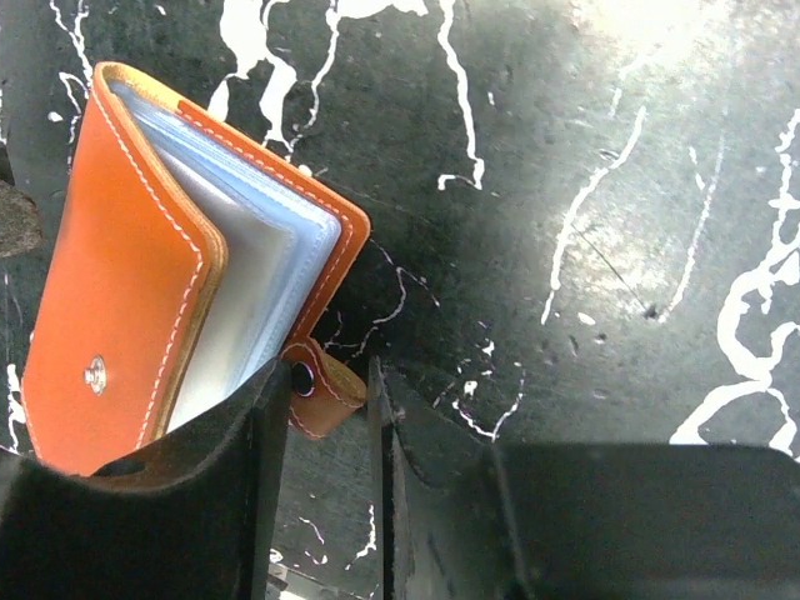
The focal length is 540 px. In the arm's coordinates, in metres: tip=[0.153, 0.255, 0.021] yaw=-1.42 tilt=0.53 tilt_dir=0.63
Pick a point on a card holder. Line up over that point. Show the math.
Card holder: pixel (208, 244)
Where the gripper would land: (326, 369)
Gap right in the image ~ -0.011 m
Gap up in the image ~ 0.045 m
Image right, in the arm's axes = (cos(yaw), sin(yaw)) = (cos(-1.42), sin(-1.42)) = (0.150, -0.989)
Image up, in the arm's axes = (-sin(yaw), cos(yaw)) = (0.989, 0.150)
Move = gap right * image right + gap up * image up = -0.011 * (0.150, -0.989) + 0.045 * (0.989, 0.150) = (0.043, 0.018) m
New position = tip + move = (0.153, 0.255) + (0.043, 0.018) = (0.196, 0.273) m
Distance to move = sqrt(0.043**2 + 0.018**2) = 0.047 m
Lined up already (within 0.02 m)? 0.047 >= 0.02, so no
